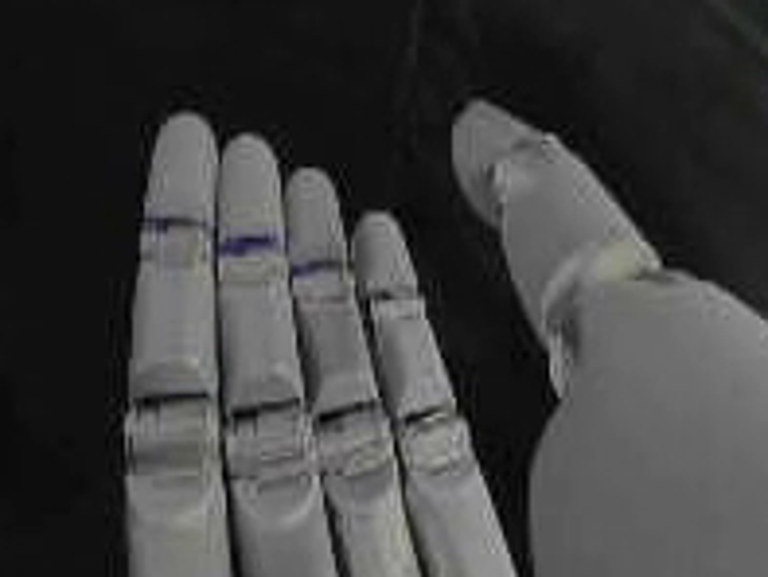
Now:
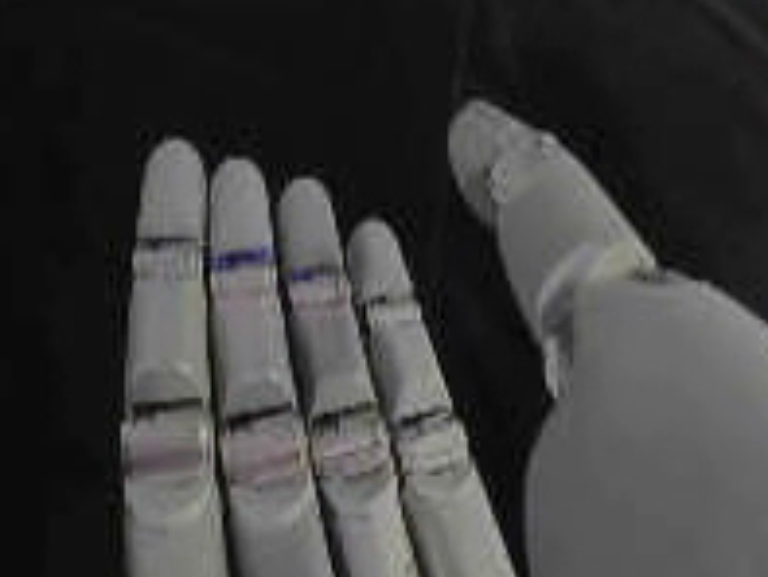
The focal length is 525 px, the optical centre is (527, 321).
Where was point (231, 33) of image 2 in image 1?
out of view
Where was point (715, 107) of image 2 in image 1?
[681, 77]
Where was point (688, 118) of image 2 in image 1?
[652, 88]
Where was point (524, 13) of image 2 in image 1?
out of view
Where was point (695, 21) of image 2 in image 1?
out of view
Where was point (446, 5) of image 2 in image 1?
out of view
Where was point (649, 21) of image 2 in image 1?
out of view
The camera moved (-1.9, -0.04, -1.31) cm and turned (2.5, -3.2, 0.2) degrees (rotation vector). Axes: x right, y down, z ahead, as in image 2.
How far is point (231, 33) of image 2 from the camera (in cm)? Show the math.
In image 1: out of view, so can't triangulate
Estimated depth: about 56.6 cm
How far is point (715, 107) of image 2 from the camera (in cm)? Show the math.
In image 1: (681, 77)
Lens distortion: too large to triangulate
Estimated depth: about 88.9 cm
